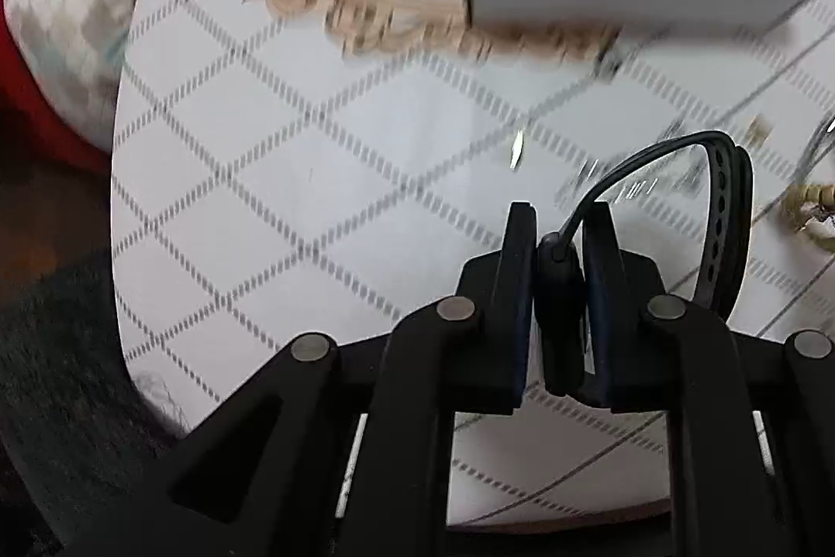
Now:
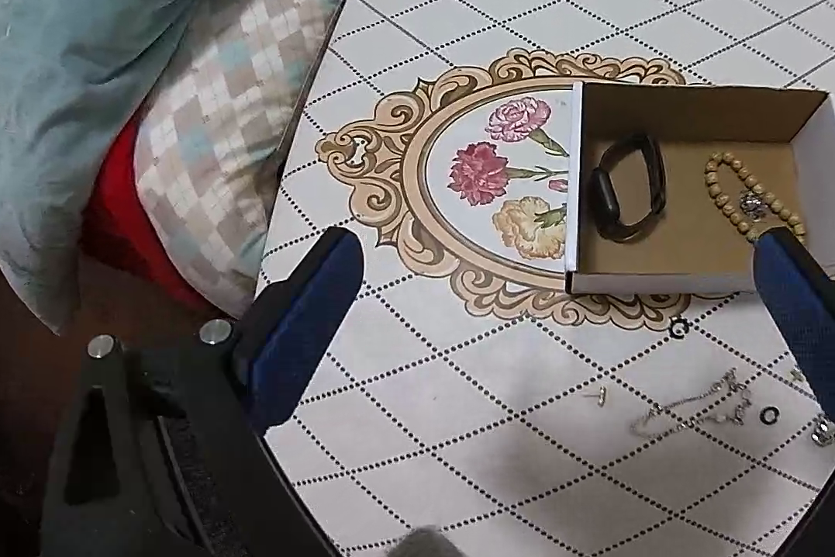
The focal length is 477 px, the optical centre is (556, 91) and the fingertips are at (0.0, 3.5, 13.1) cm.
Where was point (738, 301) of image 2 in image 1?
[679, 34]
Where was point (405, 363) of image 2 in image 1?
[276, 134]
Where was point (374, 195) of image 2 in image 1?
out of view
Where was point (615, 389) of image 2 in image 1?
[533, 142]
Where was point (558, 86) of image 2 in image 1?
out of view
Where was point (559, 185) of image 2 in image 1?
out of view
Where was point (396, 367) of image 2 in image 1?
[265, 141]
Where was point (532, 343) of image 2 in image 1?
[425, 85]
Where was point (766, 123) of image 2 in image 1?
out of view
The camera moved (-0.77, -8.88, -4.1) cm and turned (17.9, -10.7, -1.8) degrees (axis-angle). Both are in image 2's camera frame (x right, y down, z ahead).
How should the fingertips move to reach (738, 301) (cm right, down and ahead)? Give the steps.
In image 1: (679, 34)
Lens distortion: too large to triangulate
Estimated depth ≈ 28.1 cm
Right of the camera ≈ 12.2 cm
Down from the camera ≈ 14.1 cm
From the fingertips = (right, down, depth) - fingertips = (12.2, 14.1, 28.1) - (0.0, 3.5, 13.1) = (12.2, 10.6, 15.0) cm
Between the fingers? no
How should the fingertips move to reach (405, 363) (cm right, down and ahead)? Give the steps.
In image 1: (276, 134)
Lens distortion: too large to triangulate
Estimated depth ≈ 26.0 cm
Right of the camera ≈ -9.7 cm
Down from the camera ≈ 17.5 cm
From the fingertips = (right, down, depth) - fingertips = (-9.7, 17.5, 26.0) - (0.0, 3.5, 13.1) = (-9.7, 14.0, 12.9) cm
Between the fingers? no
